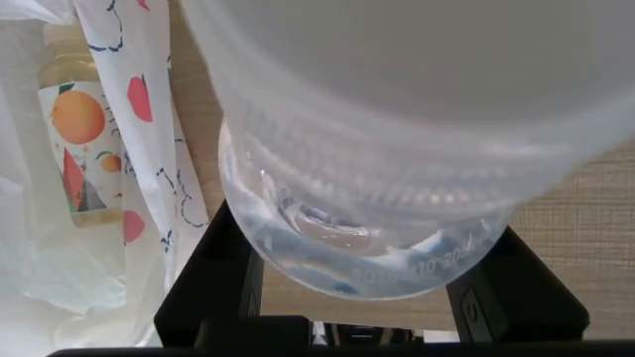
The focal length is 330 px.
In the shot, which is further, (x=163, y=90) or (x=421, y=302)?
(x=421, y=302)

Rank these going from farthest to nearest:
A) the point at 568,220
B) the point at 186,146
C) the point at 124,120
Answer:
the point at 186,146 > the point at 568,220 > the point at 124,120

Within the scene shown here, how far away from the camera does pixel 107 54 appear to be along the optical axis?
0.554ft

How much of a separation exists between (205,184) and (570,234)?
29.7 centimetres

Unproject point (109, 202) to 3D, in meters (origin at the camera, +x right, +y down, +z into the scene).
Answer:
(-0.177, 0.020, 0.277)

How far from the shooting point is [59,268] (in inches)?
11.31

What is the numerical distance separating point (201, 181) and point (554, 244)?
0.958 ft

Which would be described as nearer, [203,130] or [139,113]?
[139,113]

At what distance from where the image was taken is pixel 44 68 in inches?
10.59

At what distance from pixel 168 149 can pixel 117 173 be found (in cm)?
11.1

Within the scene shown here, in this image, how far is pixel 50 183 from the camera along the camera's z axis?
0.282 m

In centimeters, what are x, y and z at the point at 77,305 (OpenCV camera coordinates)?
(-21.0, 11.1, 28.4)

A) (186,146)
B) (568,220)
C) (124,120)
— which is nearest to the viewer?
(124,120)

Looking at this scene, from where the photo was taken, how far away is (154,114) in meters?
0.190

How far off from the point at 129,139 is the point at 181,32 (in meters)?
0.152

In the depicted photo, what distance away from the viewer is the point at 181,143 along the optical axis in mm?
281

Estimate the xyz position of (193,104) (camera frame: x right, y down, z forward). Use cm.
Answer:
(-11.4, -7.0, 30.1)

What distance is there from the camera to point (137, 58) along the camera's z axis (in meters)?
0.182

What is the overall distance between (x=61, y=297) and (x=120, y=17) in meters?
0.246

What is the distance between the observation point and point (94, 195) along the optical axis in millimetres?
276

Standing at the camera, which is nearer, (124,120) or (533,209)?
(124,120)

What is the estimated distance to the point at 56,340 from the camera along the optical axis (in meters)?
0.260

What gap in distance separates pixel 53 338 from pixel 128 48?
0.795 ft
